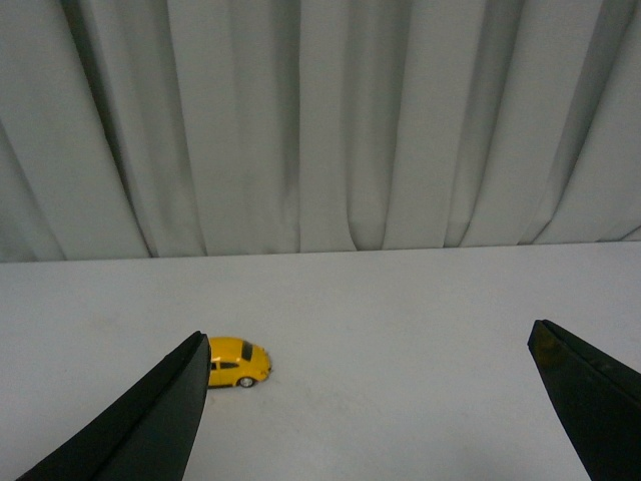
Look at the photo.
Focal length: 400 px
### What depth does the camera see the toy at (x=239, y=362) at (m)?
0.374 metres.

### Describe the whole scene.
A plain white surface stretches back to a pale grey curtain hanging in folds. A small yellow toy car rests on the left side, partly hidden behind a dark gripper finger. Another dark finger reaches in from the right.

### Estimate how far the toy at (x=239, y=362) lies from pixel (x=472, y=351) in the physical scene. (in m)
0.257 metres.

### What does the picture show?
A small yellow toy car sits on a white surface in front of a pale curtain, with dark gripper fingers at the edges.

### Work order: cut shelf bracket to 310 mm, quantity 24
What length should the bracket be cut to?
310 mm

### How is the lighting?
Soft and fairly dim

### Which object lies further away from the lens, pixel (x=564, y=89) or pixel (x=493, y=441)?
Pixel (x=564, y=89).

